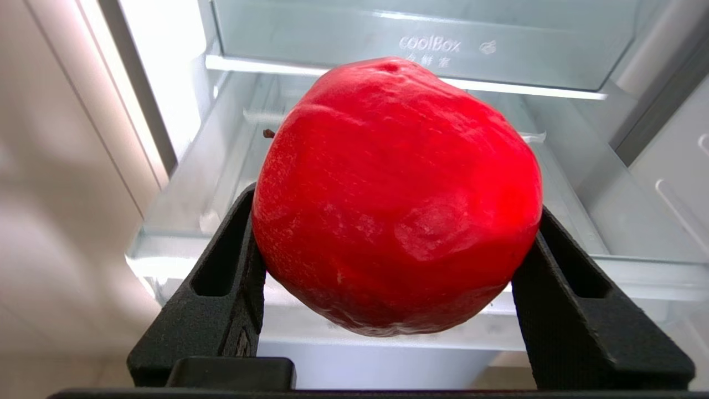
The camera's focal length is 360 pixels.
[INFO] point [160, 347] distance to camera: 6.6 centimeters.
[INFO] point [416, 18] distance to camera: 36.1 centimeters.
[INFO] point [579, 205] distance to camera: 43.1 centimeters.
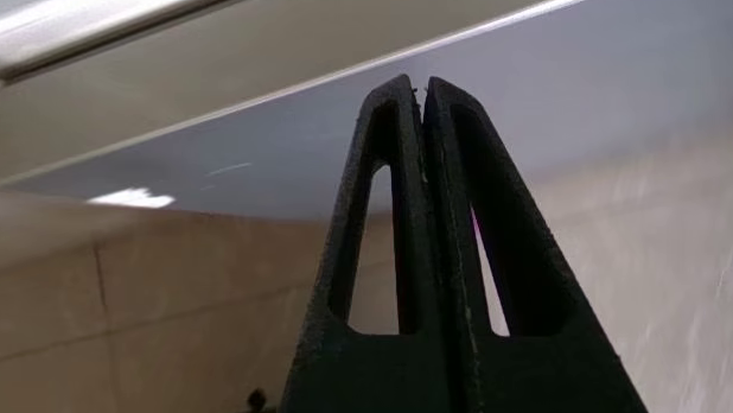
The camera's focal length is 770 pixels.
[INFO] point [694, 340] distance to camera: 101.3 centimeters.
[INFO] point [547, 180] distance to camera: 108.2 centimeters.
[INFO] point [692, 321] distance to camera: 101.6 centimeters.
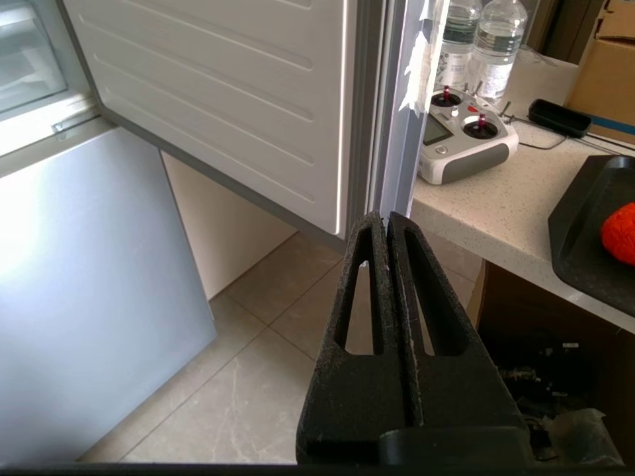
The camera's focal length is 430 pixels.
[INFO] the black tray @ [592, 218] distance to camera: 51.1 centimeters.
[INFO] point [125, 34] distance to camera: 54.2 centimeters.
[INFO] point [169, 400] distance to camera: 121.0 centimeters.
